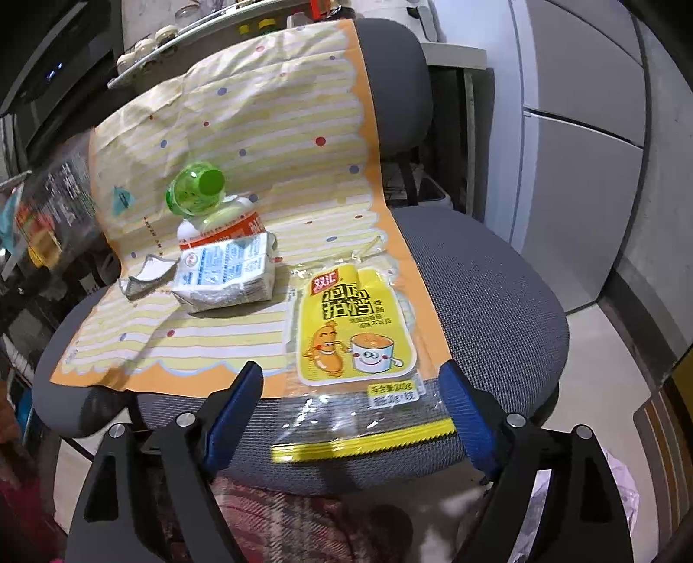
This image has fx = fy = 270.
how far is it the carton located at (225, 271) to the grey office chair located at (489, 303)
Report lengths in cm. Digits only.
24.8

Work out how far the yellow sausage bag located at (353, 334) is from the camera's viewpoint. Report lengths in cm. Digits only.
18.9

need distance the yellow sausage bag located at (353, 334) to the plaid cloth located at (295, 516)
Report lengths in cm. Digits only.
15.2

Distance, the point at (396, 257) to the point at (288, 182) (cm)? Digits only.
22.9

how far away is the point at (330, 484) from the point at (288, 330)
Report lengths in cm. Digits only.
13.2

